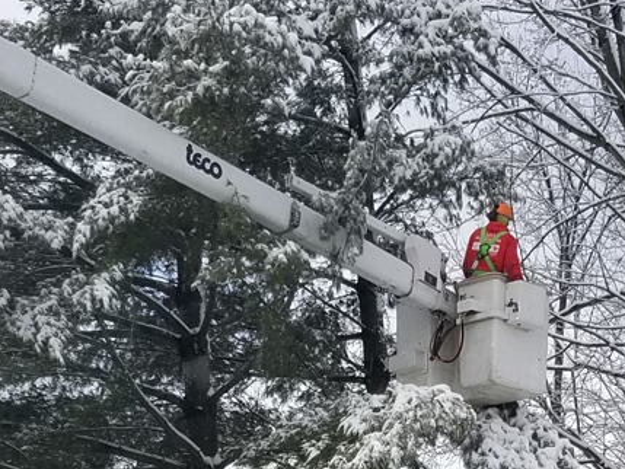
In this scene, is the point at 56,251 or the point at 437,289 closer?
the point at 437,289

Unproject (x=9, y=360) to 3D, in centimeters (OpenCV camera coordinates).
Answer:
(-254, 106, 1070)

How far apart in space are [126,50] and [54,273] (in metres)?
2.24

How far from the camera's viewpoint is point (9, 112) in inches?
450

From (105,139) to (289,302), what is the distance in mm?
3378

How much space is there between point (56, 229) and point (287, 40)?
8.82 feet

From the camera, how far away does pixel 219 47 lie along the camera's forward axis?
9845 millimetres

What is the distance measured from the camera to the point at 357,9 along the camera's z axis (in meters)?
10.6

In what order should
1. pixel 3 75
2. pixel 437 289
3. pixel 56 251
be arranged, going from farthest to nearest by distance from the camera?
pixel 56 251 > pixel 437 289 > pixel 3 75

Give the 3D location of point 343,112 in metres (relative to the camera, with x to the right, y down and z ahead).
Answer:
(0.30, -1.20, 12.39)

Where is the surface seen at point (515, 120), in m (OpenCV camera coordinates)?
(2.01, -1.13, 12.36)

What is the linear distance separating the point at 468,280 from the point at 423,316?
58 cm

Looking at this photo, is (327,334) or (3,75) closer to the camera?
(3,75)

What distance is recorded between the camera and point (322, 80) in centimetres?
1229

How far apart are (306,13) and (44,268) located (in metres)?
3.28

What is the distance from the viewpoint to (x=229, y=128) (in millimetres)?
9831

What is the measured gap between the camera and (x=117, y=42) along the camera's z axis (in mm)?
12005

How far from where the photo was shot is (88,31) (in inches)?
506

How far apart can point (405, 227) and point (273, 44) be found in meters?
3.25

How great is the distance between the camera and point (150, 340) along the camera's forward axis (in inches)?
503

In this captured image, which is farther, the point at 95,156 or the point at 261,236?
the point at 95,156

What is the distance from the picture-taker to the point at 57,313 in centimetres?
1040

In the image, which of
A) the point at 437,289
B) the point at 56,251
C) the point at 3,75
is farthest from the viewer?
the point at 56,251
